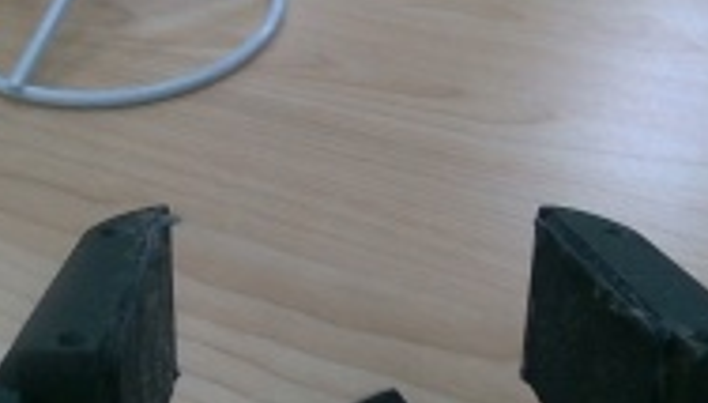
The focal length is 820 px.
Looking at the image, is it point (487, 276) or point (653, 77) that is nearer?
point (487, 276)

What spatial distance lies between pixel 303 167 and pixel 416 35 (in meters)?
0.087

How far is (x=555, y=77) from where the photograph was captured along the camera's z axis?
306mm

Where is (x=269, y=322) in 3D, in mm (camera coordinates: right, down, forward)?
(-24, 33, 222)

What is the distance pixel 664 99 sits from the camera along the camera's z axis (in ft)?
0.988

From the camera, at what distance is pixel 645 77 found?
31.0 cm

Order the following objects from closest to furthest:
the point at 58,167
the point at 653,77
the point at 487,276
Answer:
1. the point at 487,276
2. the point at 58,167
3. the point at 653,77

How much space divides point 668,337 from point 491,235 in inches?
6.92

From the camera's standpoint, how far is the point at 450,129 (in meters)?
0.283

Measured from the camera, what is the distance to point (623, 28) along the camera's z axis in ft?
1.091

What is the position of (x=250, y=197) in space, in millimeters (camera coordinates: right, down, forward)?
(-33, -1, 255)

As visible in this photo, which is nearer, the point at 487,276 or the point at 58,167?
the point at 487,276

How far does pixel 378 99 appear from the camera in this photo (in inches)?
11.49

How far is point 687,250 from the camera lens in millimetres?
250

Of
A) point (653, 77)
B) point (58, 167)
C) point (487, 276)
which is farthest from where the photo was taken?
point (653, 77)

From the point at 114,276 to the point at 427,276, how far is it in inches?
6.34

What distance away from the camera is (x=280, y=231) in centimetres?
24.6

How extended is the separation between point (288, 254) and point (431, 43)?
4.69 inches

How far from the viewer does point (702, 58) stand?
0.320 m

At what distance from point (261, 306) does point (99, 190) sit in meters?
0.070

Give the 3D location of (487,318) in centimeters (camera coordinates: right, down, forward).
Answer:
(3.6, 3.2, 22.7)

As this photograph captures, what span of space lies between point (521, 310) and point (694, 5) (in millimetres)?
185
